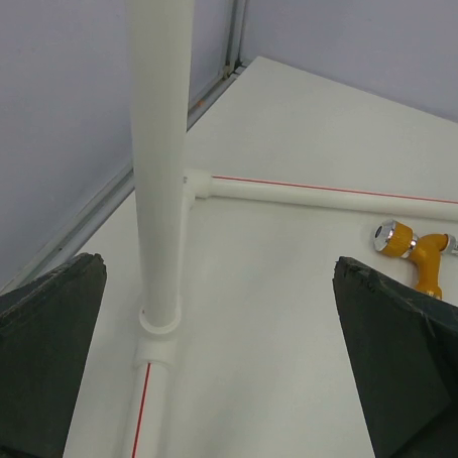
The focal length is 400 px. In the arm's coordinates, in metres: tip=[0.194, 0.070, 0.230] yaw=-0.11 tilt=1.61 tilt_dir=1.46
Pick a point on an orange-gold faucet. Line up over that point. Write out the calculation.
Orange-gold faucet: pixel (394, 240)
Going straight down, the gripper lands at: (190, 424)
Offset right in the image ≈ 0.208 m
Offset up in the image ≈ 0.176 m
Image right, in the arm's axes = (cos(yaw), sin(yaw)) = (cos(-0.11), sin(-0.11)) = (0.994, -0.110)
Image up, in the arm's axes = (-sin(yaw), cos(yaw)) = (0.110, 0.994)
Move = offset right * image right + offset up * image up = 0.208 * (0.994, -0.110) + 0.176 * (0.110, 0.994) = (0.226, 0.152) m
Target = tip + move = (0.194, 0.070) + (0.226, 0.152) = (0.420, 0.222) m
Distance to move = sqrt(0.226^2 + 0.152^2) = 0.272 m
Lined up before moving (within 0.02 m)? 0.272 >= 0.02, so no
